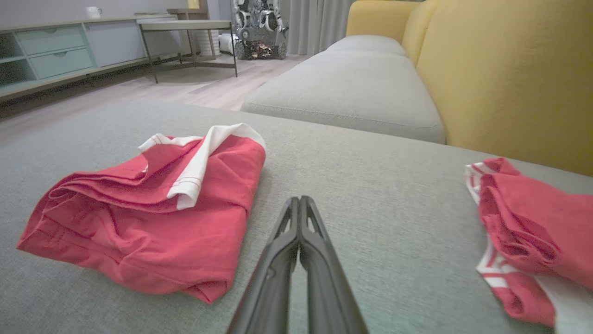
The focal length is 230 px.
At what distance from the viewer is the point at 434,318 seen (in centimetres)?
14.7

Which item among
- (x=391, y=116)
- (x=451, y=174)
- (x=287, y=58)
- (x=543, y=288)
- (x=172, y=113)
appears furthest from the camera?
(x=287, y=58)

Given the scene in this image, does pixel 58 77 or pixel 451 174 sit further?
pixel 58 77

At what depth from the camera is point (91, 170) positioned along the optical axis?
0.897 feet

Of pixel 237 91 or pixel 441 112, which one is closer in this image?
pixel 441 112

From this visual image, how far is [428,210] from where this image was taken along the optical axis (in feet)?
0.724

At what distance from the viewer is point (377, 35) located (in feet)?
7.576

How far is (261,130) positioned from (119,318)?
293 millimetres

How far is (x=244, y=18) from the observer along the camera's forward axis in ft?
10.108

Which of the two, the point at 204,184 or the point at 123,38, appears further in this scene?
the point at 123,38

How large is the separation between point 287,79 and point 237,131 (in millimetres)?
566

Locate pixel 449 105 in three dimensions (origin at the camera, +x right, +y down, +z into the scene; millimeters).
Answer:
(413, -219, 611)

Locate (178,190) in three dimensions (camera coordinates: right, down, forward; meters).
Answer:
(-0.084, 0.003, 0.160)

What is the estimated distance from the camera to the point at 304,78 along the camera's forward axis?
716 millimetres

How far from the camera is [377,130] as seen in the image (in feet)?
1.808

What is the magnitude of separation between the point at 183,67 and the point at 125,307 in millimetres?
2838

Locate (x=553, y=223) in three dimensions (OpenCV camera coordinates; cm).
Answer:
(19.4, 2.8, 16.3)

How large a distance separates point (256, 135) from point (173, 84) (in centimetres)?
217.0

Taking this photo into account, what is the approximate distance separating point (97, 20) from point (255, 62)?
5.234 ft

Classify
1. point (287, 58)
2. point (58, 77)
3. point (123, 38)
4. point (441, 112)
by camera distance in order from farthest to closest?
point (287, 58) → point (123, 38) → point (58, 77) → point (441, 112)

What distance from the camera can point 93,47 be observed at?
67.09 inches

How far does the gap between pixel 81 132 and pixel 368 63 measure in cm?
96.7

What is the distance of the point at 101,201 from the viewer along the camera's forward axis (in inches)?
6.78
